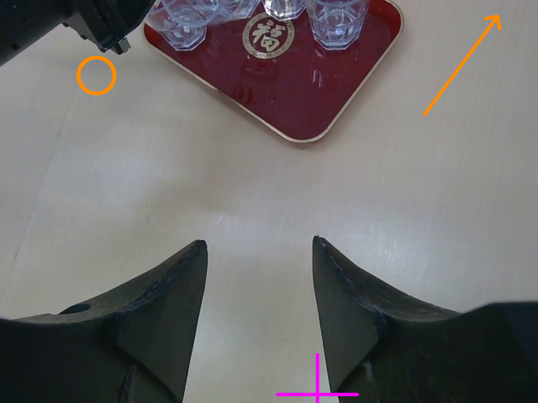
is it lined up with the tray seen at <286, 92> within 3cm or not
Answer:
No.
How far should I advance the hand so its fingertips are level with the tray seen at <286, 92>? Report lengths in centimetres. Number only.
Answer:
21.7
